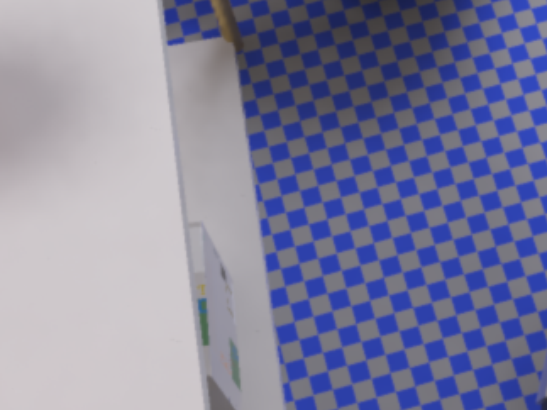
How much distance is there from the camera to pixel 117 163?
46.4 cm

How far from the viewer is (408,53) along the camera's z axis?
2.455ft

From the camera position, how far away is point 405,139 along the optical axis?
0.727m

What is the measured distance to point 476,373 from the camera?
0.669m
